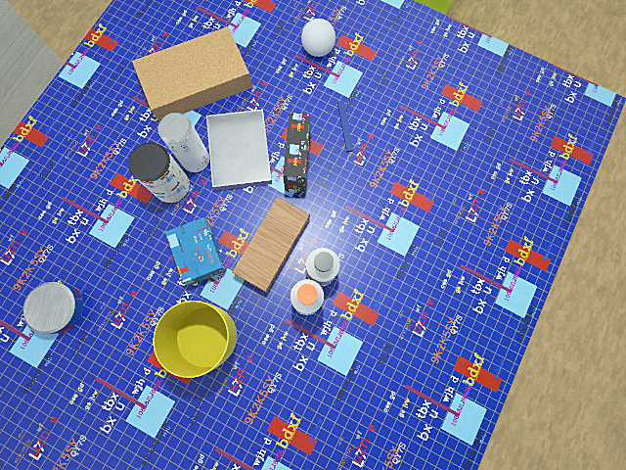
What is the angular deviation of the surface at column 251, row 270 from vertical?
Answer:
approximately 90 deg
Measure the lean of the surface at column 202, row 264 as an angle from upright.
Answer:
approximately 90 deg
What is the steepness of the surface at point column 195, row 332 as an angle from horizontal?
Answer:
approximately 0 deg
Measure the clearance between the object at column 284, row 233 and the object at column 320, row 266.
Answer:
approximately 3.7 cm
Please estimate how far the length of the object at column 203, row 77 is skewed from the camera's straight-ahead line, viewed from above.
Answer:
approximately 61 deg
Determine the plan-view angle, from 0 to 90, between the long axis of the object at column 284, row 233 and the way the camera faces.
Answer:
approximately 24 deg
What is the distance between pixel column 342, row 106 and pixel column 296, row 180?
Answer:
approximately 20.3 cm
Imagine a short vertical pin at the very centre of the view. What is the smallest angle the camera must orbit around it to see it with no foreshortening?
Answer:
approximately 77 deg
